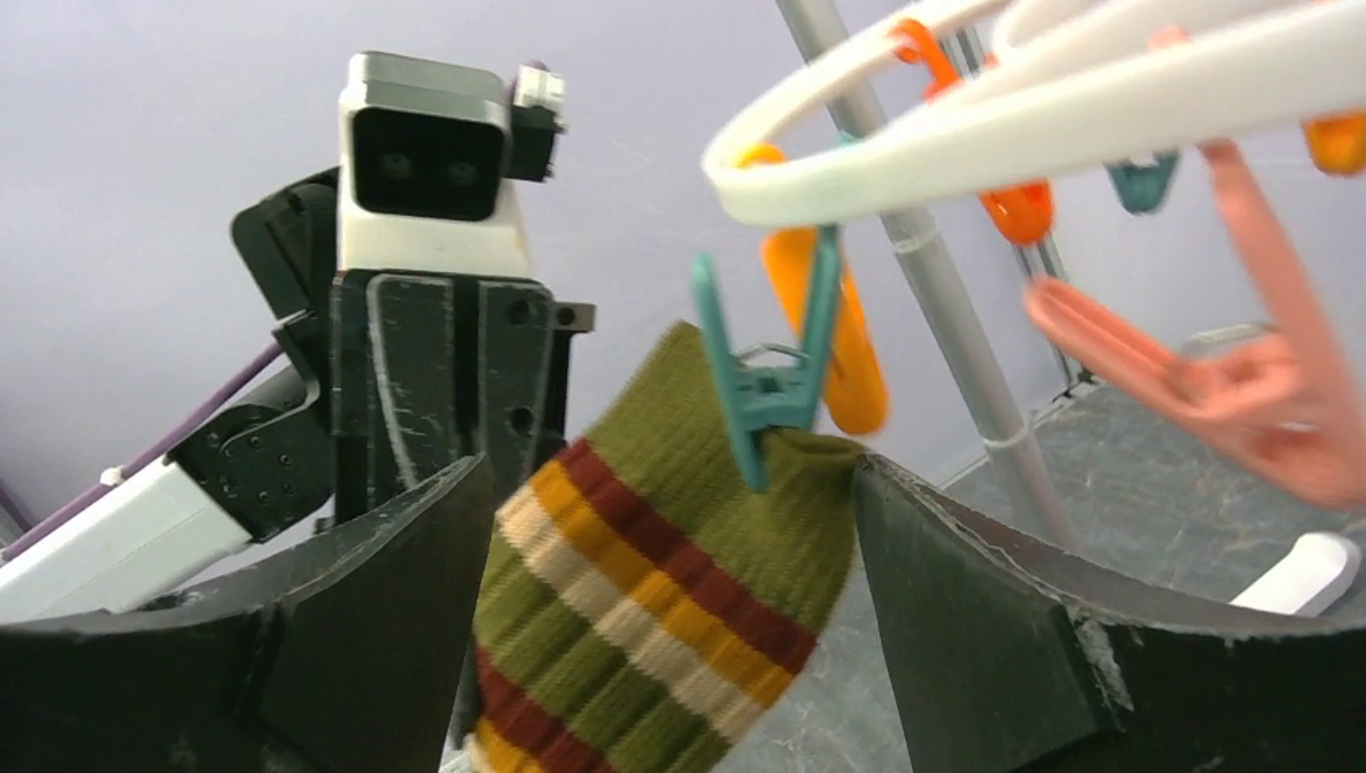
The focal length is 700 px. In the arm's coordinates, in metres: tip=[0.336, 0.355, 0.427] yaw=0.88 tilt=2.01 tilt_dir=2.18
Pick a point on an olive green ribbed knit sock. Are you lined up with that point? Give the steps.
Olive green ribbed knit sock: pixel (645, 596)
Spot straight below the gripper: (694, 502)
Error right in the image ≈ -0.020 m
Error up in the image ≈ -0.005 m
Image right, in the arm's axes = (cos(yaw), sin(yaw)) = (cos(0.88), sin(0.88)) = (0.637, 0.771)
Image up, in the arm's axes = (-sin(yaw), cos(yaw)) = (-0.771, 0.637)
Move = error right × image right + error up × image up = -0.020 × (0.637, 0.771) + (-0.005) × (-0.771, 0.637) = (-0.009, -0.019) m
New position = tip + move = (0.336, 0.355) + (-0.009, -0.019) = (0.327, 0.336) m
Length of the move = √((-0.009)² + (-0.019)²) = 0.021 m
Lined up (within 0.02 m)? 0.021 ≥ 0.02, so no
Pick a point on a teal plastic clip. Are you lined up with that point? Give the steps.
Teal plastic clip: pixel (757, 395)
Spot straight below the gripper: (694, 502)
Error right in the image ≈ 0.023 m
Error up in the image ≈ 0.000 m
Image right, in the arm's axes = (cos(yaw), sin(yaw)) = (cos(0.88), sin(0.88)) = (0.637, 0.771)
Image up, in the arm's axes = (-sin(yaw), cos(yaw)) = (-0.771, 0.637)
Move = error right × image right + error up × image up = 0.023 × (0.637, 0.771) + 0.000 × (-0.771, 0.637) = (0.015, 0.018) m
New position = tip + move = (0.336, 0.355) + (0.015, 0.018) = (0.351, 0.373) m
Length of the move = √(0.015² + 0.018²) = 0.023 m
Lined up (within 0.02 m)? 0.023 ≥ 0.02, so no
